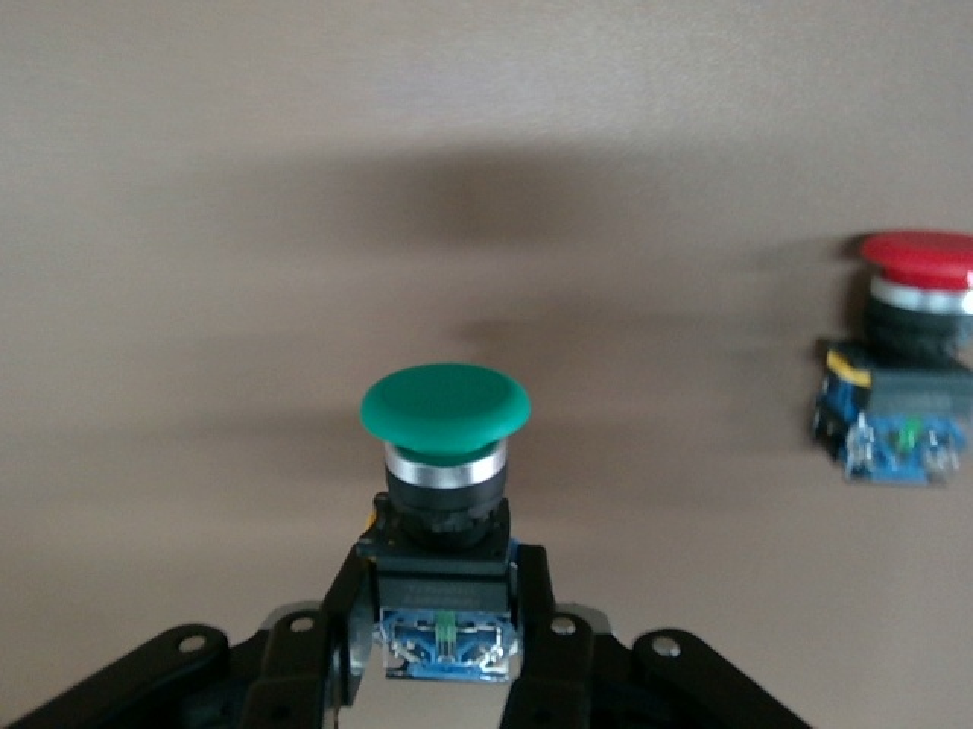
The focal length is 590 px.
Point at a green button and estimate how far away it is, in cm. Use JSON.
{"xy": [447, 409], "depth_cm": 13.4}
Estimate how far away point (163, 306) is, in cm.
21.9
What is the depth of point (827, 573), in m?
0.241
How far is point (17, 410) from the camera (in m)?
0.240
